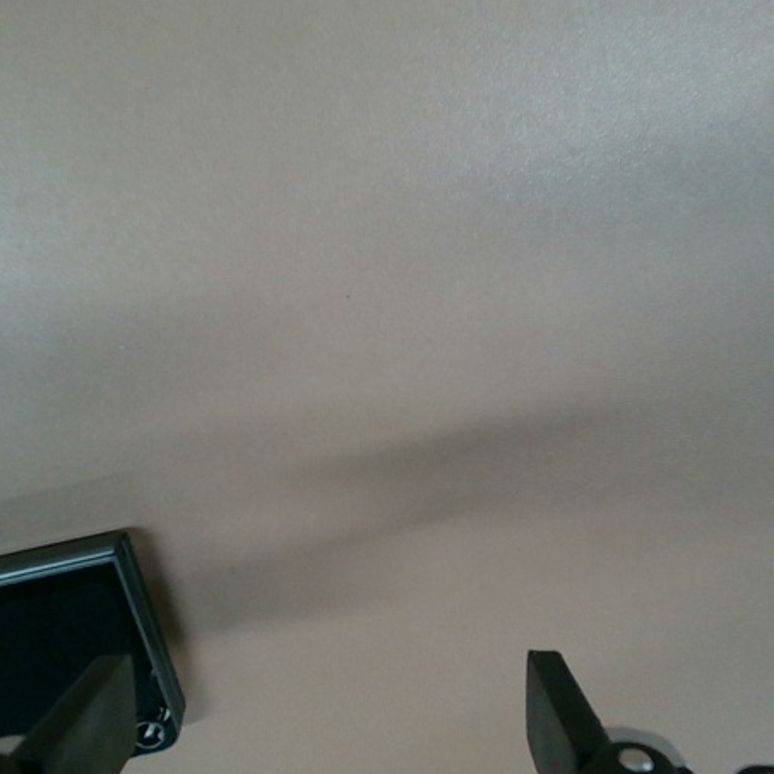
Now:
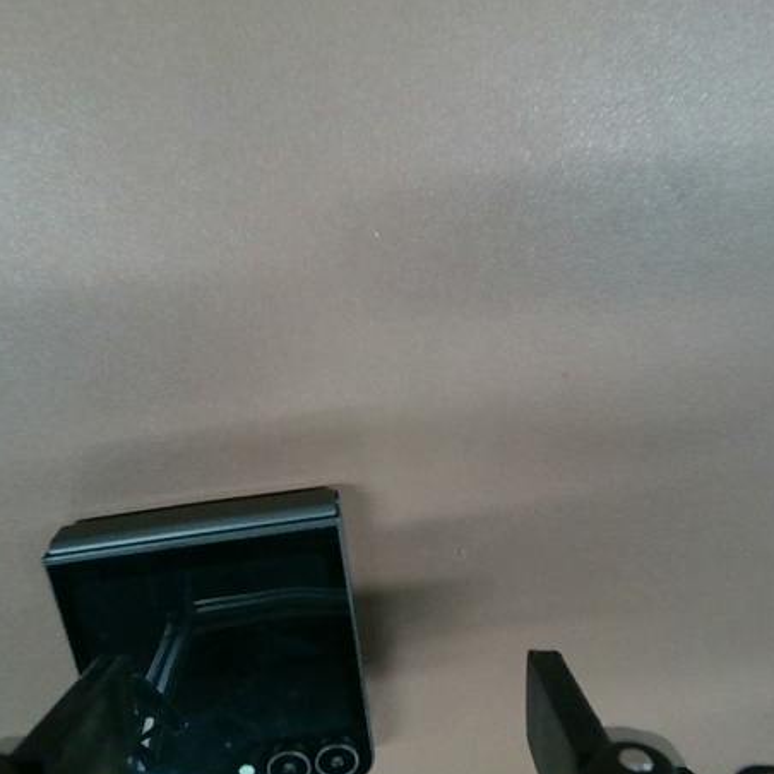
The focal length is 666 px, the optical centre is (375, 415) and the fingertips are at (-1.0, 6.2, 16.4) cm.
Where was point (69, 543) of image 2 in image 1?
out of view
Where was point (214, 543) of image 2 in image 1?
[25, 581]
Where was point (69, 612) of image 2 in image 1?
out of view
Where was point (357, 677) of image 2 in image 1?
[150, 669]
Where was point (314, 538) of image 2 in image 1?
[97, 572]
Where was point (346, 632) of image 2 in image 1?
[136, 637]
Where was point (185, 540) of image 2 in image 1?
[6, 581]
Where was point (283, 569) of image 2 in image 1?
[80, 595]
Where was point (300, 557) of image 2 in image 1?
[89, 586]
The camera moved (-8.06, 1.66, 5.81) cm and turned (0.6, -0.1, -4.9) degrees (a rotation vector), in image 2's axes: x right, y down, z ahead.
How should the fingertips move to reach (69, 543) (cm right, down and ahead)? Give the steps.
Match in image 1: out of view, so can't triangulate
Depth: about 16.0 cm
Right of the camera = (x - centre x) * depth / focal length = (69 - 375) * 16.0 / 666 = -7.4 cm
Down from the camera = (y - centre y) * depth / focal length = (543 - 415) * 16.0 / 666 = 3.1 cm
Offset = (right, down, depth) - fingertips = (-7.4, 3.1, 16.0) - (-1.0, 6.2, 16.4) = (-6.4, -3.1, -0.4) cm
Between the fingers? no
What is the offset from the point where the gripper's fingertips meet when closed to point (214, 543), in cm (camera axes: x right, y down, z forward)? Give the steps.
Match in image 1: (25, 581)
Lens distortion: small
With the camera's turn undone = (25, 581) rotated by (-0.6, 0.1, 4.9) degrees = (12, 558)
Shift in x = 12 - 214 = -202 px
Pixels from centre = 12 - 375 = -363 px
Depth = (focal length * move right - pixels from centre * move ahead) / shift = (666 * (-8.06) - (-363) * 5.81) / (-202) = (-5367.96 - (-2109.03)) / (-202) = -3258.93 / (-202) = 16.1 cm
Right of the camera = (x - centre x) * depth / focal length = (214 - 375) * 16.1 / 666 = -3.9 cm
Down from the camera = (y - centre y) * depth / focal length = (543 - 415) * 16.1 / 666 = 3.1 cm
Offset = (right, down, depth) - fingertips = (-3.9, 3.1, 16.1) - (-1.0, 6.2, 16.4) = (-2.9, -3.1, -0.3) cm
Between the fingers? no
